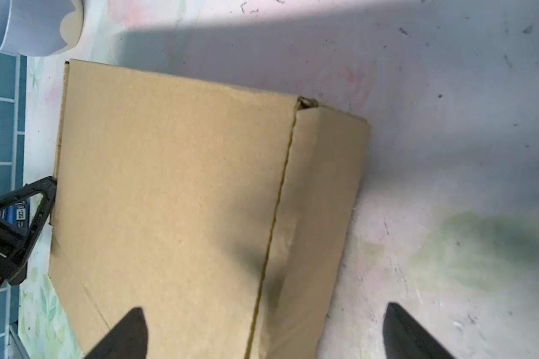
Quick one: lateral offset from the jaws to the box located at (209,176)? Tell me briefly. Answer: About 22 millimeters to the left, I think.
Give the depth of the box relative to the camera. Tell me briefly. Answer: Depth: 128 millimeters.
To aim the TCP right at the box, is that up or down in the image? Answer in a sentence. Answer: It has to go up to point at the box.
